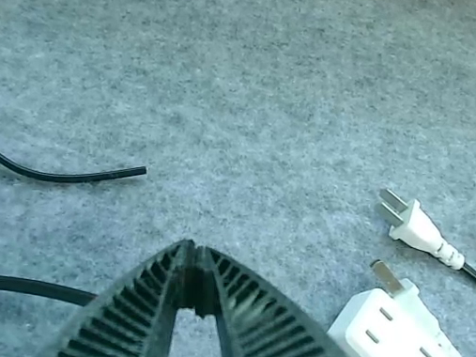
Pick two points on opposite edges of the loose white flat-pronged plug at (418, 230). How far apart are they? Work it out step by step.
Actual span ≈ 1.8 cm
Opposite edges: (405, 242), (431, 220)
Span in the image = √((431 - 405)² + (242 - 220)²) = 34 px
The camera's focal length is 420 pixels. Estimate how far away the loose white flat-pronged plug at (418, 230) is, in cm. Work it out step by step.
Distance = focal length · actual span / span in the image = 420 · 1.8 / 34 = 22.2 cm
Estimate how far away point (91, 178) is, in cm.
19.6
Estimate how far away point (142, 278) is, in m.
0.107
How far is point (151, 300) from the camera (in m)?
0.102
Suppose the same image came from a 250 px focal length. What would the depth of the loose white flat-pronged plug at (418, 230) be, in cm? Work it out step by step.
Distance = focal length · actual span / span in the image = 250 · 1.8 / 34 = 13.2 cm
